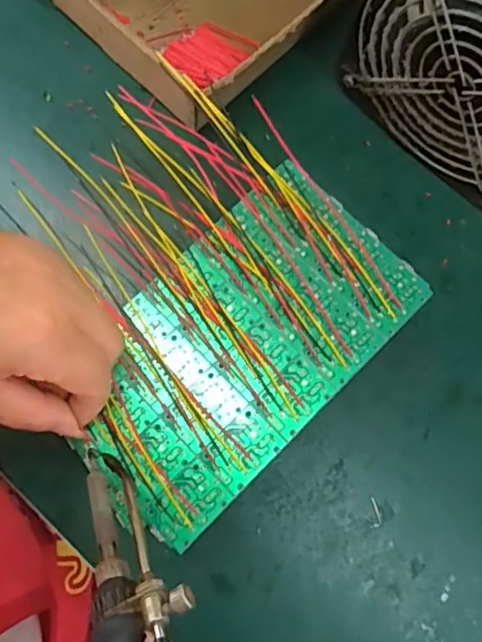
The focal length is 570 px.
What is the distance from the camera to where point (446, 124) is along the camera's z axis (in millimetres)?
343

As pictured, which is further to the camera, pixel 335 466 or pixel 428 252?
pixel 428 252

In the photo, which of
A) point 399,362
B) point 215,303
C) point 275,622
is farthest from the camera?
point 399,362

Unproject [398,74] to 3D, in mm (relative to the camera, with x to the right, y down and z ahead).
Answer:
(92, -147, 341)

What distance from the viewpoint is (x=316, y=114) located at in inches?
15.26

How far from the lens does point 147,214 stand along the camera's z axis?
0.291 m

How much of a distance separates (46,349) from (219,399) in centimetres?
9.7

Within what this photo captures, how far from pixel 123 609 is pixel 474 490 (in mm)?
229

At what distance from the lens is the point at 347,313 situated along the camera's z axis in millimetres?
287

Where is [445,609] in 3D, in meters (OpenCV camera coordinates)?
(0.112, 0.159, 0.329)

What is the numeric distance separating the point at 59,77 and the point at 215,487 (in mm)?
290

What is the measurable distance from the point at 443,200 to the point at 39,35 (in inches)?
11.71

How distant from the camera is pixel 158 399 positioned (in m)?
0.272

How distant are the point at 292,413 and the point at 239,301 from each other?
0.060m

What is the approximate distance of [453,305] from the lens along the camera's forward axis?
0.367m

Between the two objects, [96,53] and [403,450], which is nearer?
[403,450]

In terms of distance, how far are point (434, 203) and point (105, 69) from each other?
23.7 cm

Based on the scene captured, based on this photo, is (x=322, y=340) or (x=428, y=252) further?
(x=428, y=252)

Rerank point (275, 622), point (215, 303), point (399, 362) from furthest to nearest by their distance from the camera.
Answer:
point (399, 362) → point (275, 622) → point (215, 303)

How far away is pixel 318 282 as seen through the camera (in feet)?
0.951

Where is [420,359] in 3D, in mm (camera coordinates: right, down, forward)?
(109, 23, 360)

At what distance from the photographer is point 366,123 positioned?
0.387m

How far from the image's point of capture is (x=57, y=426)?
0.797 ft
